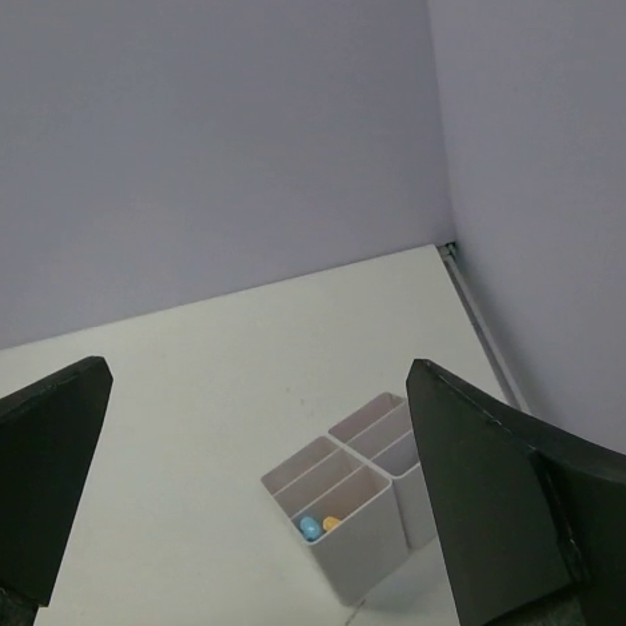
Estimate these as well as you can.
[INFO] jaw tip to the white divided tray near (361, 478) distance: 41 cm.
